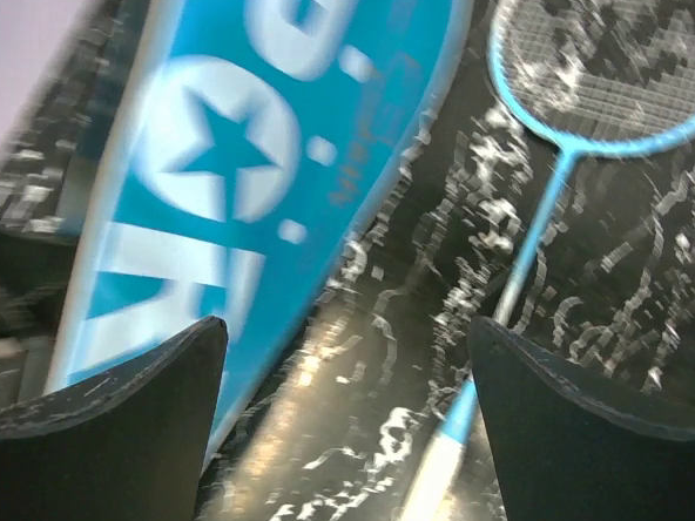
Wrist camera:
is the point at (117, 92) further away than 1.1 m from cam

No.

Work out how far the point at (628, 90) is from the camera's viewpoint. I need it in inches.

The camera is 14.8 in from the point at (628, 90).

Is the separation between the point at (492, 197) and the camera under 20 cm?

No.

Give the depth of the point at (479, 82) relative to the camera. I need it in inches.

I'd say 16.1 in.

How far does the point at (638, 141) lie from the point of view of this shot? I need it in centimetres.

Roughly 36.7 cm.

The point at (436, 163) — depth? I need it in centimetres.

Close to 40.4 cm.

